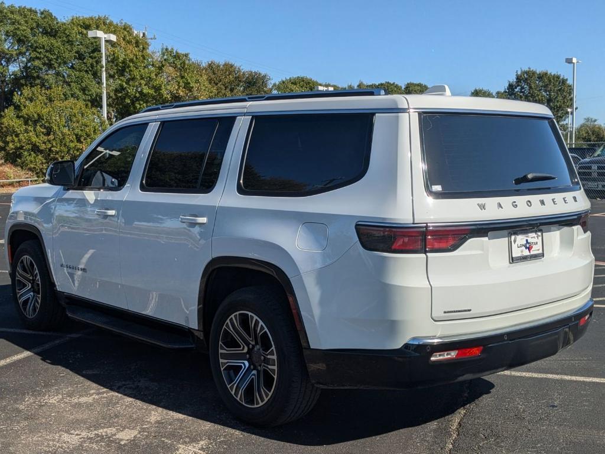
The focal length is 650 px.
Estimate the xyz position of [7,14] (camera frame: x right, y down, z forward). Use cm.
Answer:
(-2207, -1588, 4878)

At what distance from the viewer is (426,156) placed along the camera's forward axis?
3459mm

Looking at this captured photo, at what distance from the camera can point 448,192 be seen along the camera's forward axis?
3.43 metres

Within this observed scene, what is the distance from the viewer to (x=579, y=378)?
4887 millimetres

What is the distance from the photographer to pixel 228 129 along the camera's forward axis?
173 inches

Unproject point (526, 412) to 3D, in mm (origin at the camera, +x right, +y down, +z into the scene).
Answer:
(1452, 1202, 4234)

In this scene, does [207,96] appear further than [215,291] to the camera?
Yes

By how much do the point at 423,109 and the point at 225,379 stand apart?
2.09 metres

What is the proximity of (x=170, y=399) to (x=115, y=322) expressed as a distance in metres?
0.93

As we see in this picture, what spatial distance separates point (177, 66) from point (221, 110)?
28243mm

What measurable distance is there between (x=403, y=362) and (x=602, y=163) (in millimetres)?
21231

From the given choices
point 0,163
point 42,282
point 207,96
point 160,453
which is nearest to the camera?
point 160,453

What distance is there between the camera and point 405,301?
3.29 m

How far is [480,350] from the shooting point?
3.47 metres

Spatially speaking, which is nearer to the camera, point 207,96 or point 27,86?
point 207,96

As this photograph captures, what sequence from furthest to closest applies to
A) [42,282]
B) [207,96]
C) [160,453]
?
[207,96] → [42,282] → [160,453]

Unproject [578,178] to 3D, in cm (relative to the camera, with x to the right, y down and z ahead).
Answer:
(185, -32, 438)

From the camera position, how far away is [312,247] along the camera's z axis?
3.57 metres

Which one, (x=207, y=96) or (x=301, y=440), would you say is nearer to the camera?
(x=301, y=440)

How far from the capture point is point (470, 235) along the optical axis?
340 cm

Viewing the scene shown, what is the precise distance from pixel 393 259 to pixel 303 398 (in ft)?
3.58

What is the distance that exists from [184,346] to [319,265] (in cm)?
143

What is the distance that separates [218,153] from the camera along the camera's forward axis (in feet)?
14.4
